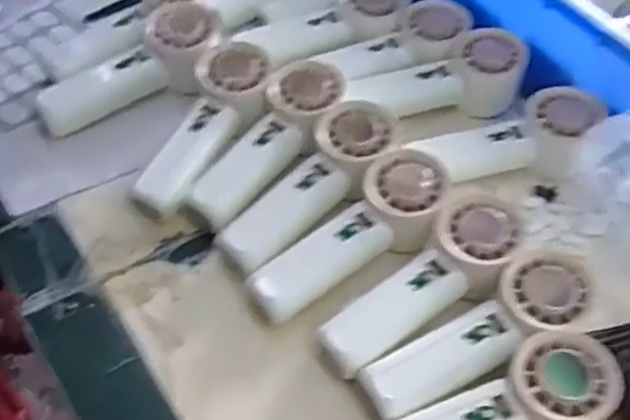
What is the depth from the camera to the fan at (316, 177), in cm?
49.9
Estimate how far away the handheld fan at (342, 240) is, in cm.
46.5
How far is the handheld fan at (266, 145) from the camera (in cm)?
51.9
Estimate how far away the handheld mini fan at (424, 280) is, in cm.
44.9
